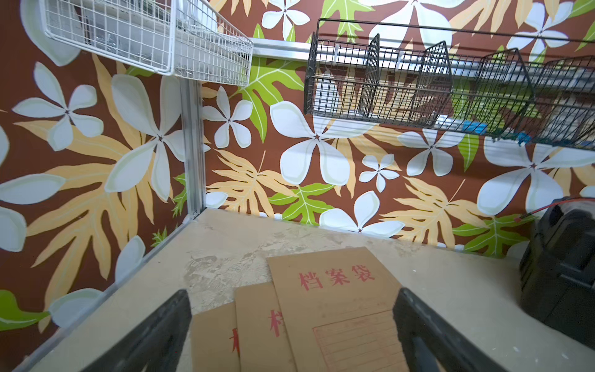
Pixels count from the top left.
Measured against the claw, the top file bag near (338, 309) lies right.
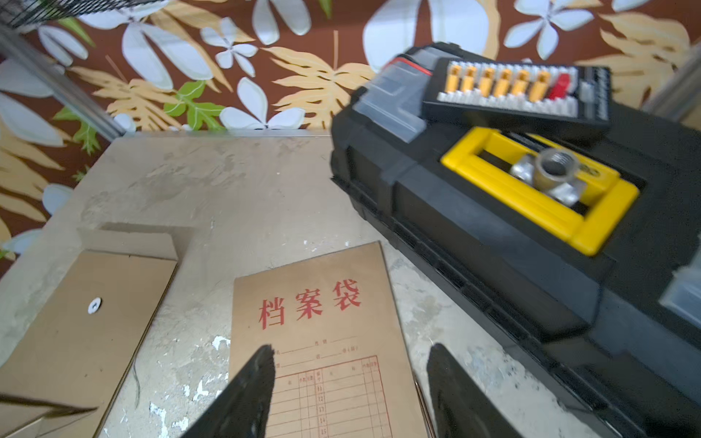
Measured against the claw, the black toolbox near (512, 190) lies right.
